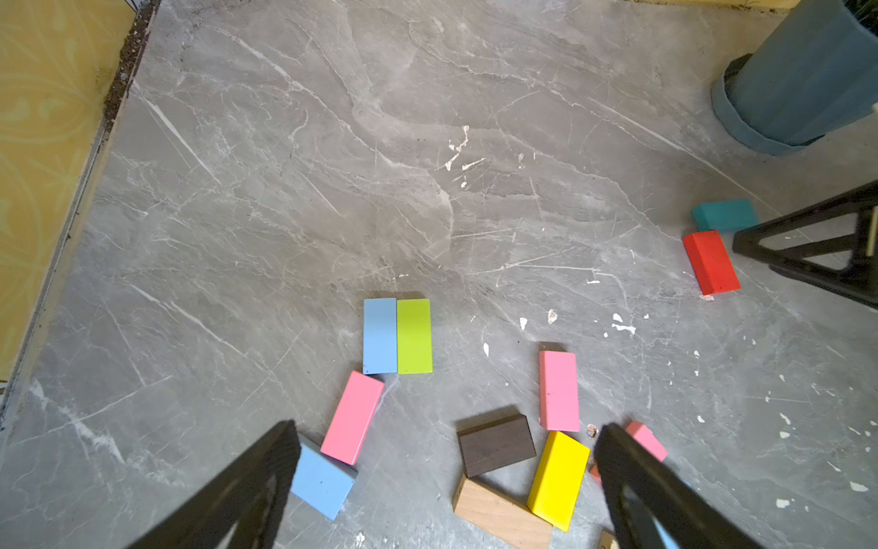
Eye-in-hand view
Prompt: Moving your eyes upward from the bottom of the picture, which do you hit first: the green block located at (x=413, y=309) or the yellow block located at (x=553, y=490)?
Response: the yellow block

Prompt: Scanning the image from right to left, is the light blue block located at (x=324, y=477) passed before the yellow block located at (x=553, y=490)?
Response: no

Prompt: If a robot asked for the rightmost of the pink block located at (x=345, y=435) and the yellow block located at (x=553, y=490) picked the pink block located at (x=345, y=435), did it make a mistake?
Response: yes

